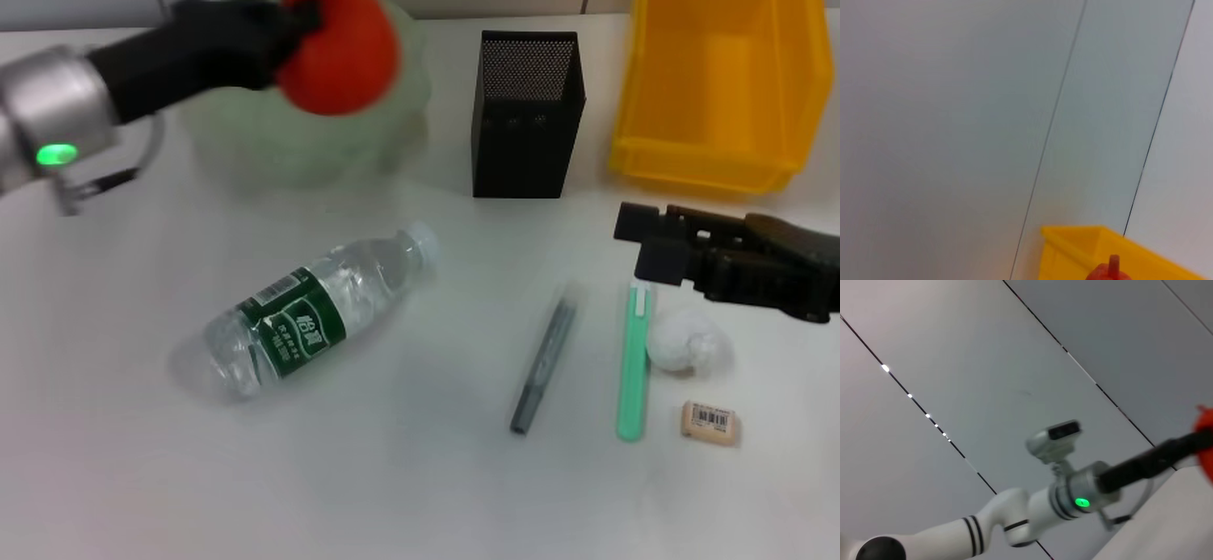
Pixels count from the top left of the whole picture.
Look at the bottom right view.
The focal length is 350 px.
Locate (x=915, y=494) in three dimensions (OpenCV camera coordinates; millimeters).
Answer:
(-281, 179, 865)

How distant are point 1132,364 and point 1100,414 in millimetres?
198

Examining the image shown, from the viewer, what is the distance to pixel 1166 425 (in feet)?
2.79

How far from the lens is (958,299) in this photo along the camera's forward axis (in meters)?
0.96

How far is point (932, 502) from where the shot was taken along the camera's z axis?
0.87 m

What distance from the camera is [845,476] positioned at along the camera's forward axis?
84.7cm

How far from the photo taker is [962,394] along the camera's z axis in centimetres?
92.7

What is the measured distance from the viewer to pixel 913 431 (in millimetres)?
892

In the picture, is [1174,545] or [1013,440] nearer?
[1174,545]

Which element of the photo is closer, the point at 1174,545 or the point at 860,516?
the point at 1174,545

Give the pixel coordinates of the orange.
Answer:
(1207,421)

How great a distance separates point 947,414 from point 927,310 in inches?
11.28

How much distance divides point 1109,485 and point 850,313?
2.693 feet

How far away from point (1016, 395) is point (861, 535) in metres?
0.50

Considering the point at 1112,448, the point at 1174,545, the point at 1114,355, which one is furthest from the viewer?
the point at 1112,448

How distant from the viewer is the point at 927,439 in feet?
2.94

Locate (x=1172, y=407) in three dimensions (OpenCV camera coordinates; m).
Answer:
(0.315, -0.030, 0.786)

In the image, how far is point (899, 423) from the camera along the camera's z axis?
2.918 feet
